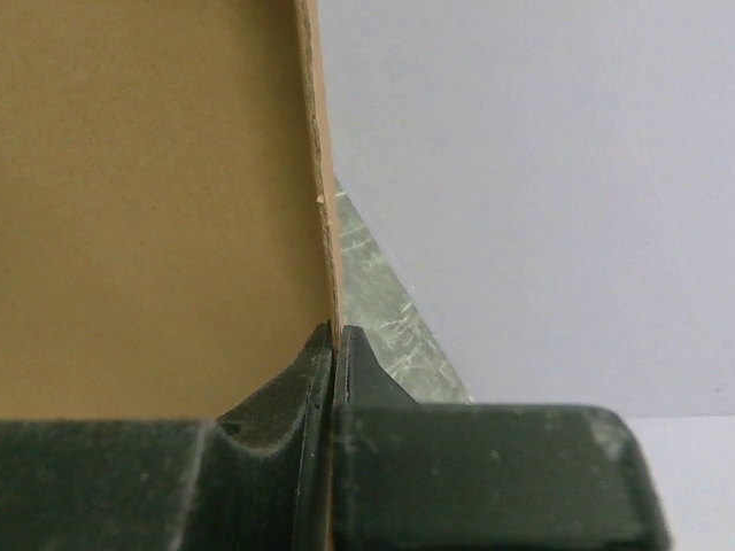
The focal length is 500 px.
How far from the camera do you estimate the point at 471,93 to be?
460mm

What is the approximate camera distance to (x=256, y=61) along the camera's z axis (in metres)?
0.142

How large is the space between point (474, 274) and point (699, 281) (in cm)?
21.6

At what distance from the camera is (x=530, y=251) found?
1.728 feet

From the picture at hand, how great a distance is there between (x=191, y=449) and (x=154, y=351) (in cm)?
17.7

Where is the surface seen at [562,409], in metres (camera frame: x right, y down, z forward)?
(0.013, 0.009, 0.034)

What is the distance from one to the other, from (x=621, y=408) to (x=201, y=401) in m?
0.536

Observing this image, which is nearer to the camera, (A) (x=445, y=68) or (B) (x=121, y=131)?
(B) (x=121, y=131)

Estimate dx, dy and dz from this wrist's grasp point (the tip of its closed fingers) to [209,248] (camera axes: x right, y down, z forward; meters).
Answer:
(-0.046, -0.027, 0.021)

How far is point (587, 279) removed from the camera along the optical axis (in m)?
0.514

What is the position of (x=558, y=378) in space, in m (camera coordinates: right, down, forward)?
(0.230, 0.124, 0.603)

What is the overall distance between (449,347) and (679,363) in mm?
257

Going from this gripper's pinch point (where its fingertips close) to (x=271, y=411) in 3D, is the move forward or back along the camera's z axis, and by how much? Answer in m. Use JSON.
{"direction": "back", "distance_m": 0.069}

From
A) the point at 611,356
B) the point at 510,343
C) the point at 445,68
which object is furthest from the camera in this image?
the point at 510,343

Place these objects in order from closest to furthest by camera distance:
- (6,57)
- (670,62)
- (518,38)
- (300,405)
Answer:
(300,405) < (6,57) < (670,62) < (518,38)

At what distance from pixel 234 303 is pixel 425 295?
0.459 metres

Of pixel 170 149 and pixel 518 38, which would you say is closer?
pixel 170 149

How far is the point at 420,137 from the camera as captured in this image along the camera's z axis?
0.506 meters

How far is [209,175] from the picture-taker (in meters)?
0.158

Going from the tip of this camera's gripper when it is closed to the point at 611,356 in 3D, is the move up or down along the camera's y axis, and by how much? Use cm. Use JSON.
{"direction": "down", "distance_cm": 7.1}

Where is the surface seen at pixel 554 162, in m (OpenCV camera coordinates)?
(0.172, -0.105, 0.462)

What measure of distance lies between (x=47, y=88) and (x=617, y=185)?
0.441 m

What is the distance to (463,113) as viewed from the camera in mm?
474

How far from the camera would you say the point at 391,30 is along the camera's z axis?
18.03 inches

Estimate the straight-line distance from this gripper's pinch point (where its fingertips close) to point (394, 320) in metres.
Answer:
0.450

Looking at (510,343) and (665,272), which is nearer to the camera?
(665,272)

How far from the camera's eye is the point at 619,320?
0.524 meters
